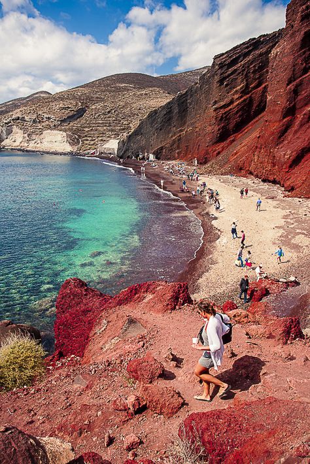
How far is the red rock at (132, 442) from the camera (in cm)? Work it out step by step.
Edges: (123, 442), (141, 442)
True size ≈ 28.4 cm
Apparent size = 141 - 123 = 18 px
Focal length ≈ 300 px
Distance from the camera = focal length · true size / apparent size = 300 · 28.4 / 18 = 473.3 cm
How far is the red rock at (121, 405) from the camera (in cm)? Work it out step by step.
Edges: (111, 405), (127, 405)
True size ≈ 28.6 cm
Apparent size = 127 - 111 = 16 px
Distance from the camera = focal length · true size / apparent size = 300 · 28.6 / 16 = 536.2 cm
